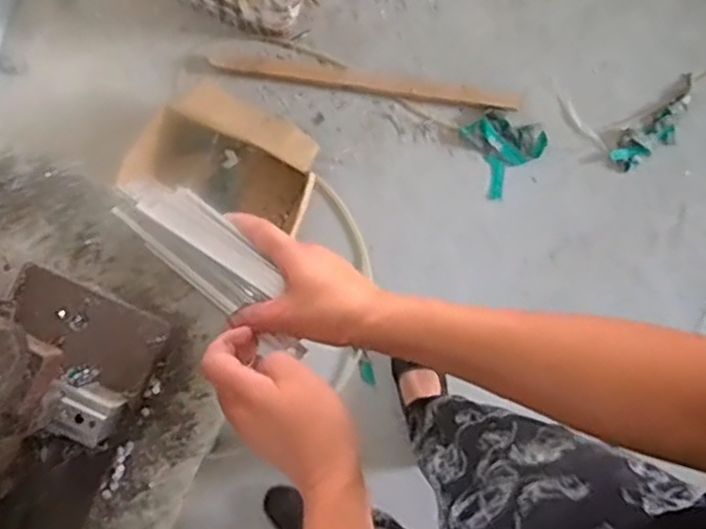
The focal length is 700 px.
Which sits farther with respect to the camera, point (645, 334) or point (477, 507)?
point (477, 507)

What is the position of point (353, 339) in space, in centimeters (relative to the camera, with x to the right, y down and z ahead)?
(-0.1, 5.0, 50.0)

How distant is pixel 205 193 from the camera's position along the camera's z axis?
1.405 meters

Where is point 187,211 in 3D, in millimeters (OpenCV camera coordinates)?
(-135, -44, 556)

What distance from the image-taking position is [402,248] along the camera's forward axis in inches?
58.14

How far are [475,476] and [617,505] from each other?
0.192m

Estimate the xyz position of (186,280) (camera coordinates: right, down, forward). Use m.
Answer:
(-0.138, 0.012, 0.569)

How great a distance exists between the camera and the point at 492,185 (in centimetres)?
149.8

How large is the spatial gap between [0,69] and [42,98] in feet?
0.453

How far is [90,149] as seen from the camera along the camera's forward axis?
142.0 cm

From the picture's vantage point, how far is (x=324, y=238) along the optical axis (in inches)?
57.54

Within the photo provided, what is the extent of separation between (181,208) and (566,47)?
4.077 feet

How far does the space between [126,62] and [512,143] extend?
846mm

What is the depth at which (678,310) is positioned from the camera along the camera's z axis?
4.951 ft

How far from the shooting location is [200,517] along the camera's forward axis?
4.704 ft

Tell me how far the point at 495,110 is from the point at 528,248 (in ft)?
1.005

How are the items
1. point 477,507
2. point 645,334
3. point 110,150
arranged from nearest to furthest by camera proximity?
point 645,334
point 477,507
point 110,150

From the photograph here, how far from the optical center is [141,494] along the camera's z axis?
1.873 ft

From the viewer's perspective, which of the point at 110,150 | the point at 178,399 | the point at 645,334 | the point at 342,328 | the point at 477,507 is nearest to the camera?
the point at 645,334

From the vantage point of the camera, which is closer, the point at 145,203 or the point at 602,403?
the point at 602,403

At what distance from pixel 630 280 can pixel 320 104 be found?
2.429 feet

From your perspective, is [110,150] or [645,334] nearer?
[645,334]

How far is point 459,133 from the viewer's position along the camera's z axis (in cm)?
150.3
